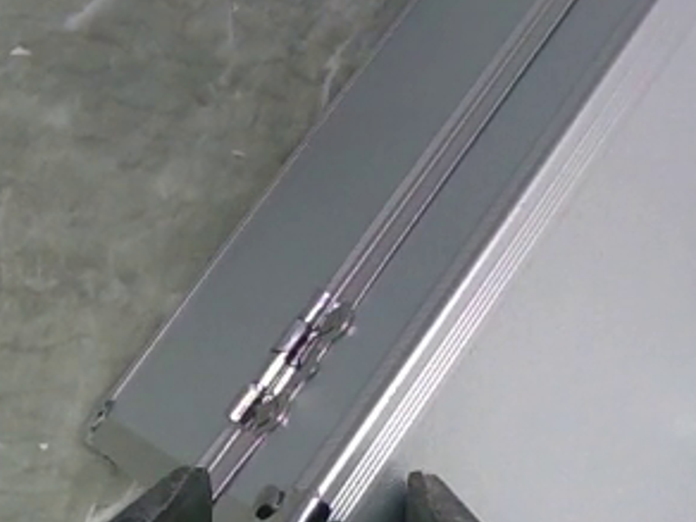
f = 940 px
What depth would a depth sensor at the camera report for pixel x=251, y=227 in cm? No need to be exact. Leave out the unit.
Answer: 29
Pixel x=108, y=332 and pixel x=418, y=454: which of them is farther from the lens?
Answer: pixel x=108, y=332
camera distance: pixel x=51, y=56 less than pixel x=387, y=301?
Answer: No.
Can you tell me whether pixel x=411, y=289 or pixel x=84, y=468 is closer to the camera?
Answer: pixel x=411, y=289
Please determine how far apart pixel x=418, y=454 and pixel x=84, y=468 are. (Unit: cm) No need to be exact. Leave out the unit.
Answer: 16
